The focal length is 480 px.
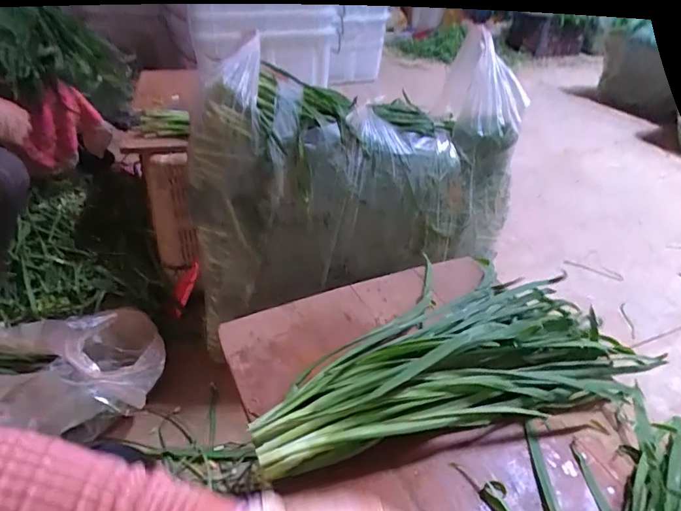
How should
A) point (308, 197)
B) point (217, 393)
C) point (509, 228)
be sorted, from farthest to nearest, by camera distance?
point (509, 228) > point (217, 393) > point (308, 197)

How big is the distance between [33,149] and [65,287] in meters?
0.352

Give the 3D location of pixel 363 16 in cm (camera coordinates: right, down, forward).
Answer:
(9.3, -98.3, 198.1)

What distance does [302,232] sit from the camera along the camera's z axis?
2.639ft

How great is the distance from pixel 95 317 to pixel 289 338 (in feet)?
1.486

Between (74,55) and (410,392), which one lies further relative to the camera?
(74,55)

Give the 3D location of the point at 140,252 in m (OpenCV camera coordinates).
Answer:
(-0.491, -0.007, 1.180)

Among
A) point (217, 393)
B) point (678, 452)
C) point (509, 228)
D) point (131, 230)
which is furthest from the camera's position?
point (509, 228)

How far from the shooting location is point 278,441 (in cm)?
46.9

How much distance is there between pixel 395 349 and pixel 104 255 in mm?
821

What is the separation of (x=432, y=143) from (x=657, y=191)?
56.99 inches

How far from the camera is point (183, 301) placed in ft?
3.996

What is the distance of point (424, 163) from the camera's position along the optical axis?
83.4cm

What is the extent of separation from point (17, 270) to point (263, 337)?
727mm

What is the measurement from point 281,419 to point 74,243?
867mm

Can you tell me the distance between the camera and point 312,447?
453 mm

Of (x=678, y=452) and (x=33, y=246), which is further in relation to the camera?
(x=33, y=246)

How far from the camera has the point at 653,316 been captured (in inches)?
49.86

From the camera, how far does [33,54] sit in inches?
40.75

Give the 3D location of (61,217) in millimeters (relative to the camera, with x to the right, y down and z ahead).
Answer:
(-664, -91, 1147)

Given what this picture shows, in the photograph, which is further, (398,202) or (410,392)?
(398,202)

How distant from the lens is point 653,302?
1312 mm

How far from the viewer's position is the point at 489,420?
1.747 feet
